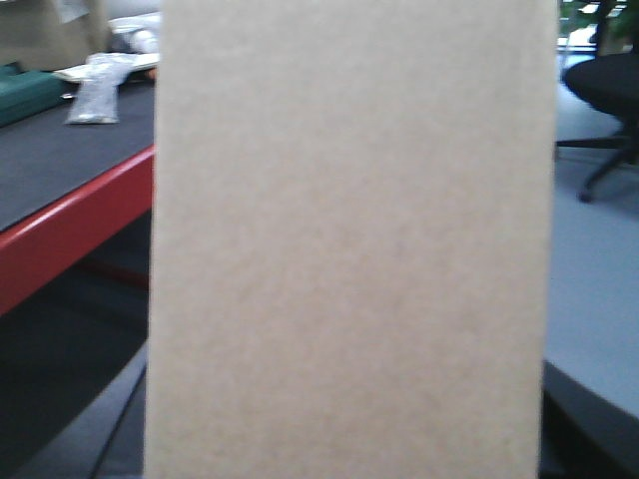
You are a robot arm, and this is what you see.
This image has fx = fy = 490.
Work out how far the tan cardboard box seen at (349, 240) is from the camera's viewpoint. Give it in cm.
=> about 6.8 cm
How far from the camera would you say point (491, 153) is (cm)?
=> about 6.7 cm
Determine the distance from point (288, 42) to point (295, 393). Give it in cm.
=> about 4.8 cm
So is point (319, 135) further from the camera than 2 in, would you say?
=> yes
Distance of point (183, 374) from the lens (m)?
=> about 0.068 m
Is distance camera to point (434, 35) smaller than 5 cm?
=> no
